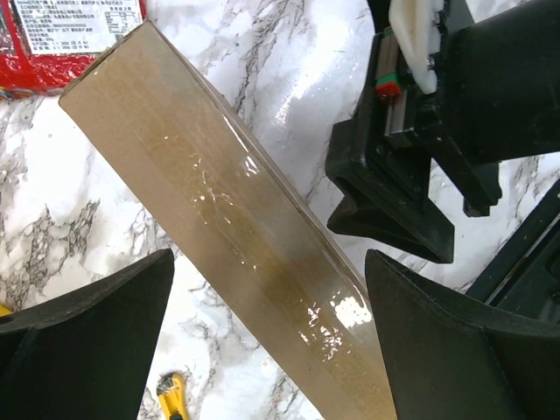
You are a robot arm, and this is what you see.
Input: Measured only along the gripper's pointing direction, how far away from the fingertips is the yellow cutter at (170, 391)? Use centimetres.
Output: 1.1 centimetres
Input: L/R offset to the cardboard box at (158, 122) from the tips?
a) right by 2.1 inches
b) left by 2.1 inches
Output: b) left by 2.1 inches
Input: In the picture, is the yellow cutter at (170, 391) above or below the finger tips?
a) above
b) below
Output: b) below
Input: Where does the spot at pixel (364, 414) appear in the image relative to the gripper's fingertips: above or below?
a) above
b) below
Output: b) below
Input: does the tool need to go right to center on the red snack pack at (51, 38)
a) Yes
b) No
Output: b) No
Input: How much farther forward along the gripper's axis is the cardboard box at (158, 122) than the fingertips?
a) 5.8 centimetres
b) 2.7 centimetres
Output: a) 5.8 centimetres
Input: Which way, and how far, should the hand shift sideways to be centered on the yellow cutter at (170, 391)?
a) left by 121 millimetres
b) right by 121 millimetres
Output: a) left by 121 millimetres
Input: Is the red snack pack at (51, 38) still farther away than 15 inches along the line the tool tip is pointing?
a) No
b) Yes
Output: a) No
